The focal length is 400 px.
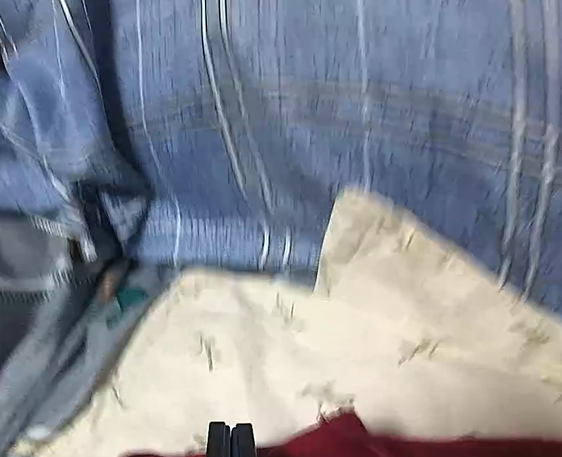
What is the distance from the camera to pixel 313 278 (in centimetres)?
21.7

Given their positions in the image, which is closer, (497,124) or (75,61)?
(497,124)

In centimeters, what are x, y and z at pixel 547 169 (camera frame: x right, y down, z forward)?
(11.0, -3.1, 14.0)

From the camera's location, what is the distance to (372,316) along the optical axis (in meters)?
0.175

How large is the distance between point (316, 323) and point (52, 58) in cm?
27.9

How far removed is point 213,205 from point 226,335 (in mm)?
94

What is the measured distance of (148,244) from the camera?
11.45 inches

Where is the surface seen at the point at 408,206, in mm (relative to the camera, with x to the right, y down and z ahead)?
(58, -12, 178)

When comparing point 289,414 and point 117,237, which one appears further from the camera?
point 117,237

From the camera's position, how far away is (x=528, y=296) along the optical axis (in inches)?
6.25

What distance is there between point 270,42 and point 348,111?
0.171 ft

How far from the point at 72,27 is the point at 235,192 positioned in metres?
0.166

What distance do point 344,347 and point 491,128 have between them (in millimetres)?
116

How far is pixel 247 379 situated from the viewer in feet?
0.559

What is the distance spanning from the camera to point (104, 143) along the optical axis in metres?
0.251

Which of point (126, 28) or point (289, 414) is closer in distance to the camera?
point (289, 414)

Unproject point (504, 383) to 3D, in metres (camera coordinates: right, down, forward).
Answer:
(0.094, 0.056, 0.138)

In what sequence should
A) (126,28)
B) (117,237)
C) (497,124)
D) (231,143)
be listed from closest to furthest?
(497,124)
(231,143)
(126,28)
(117,237)

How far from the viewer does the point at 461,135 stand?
15.6 cm

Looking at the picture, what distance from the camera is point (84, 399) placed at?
0.181 m

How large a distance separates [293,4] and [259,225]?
0.434 feet

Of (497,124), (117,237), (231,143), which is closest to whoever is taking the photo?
(497,124)

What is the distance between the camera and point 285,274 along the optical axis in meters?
0.227
